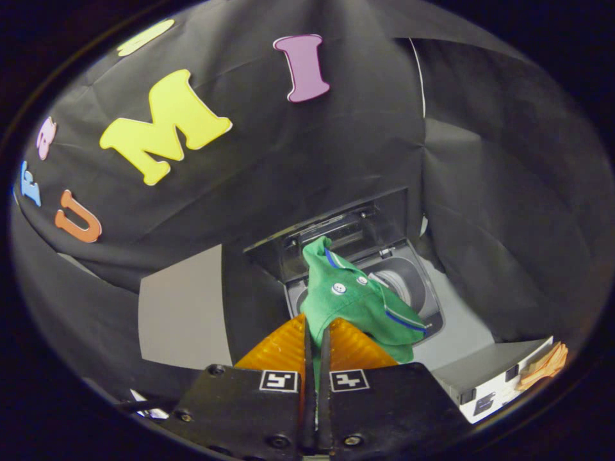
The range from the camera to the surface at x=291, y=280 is 55 cm.
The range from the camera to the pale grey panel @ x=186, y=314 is 35 cm.
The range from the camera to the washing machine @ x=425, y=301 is 41 cm.
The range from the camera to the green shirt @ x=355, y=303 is 13 cm.
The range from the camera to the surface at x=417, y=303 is 43 cm.
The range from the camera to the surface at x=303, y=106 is 53 cm.
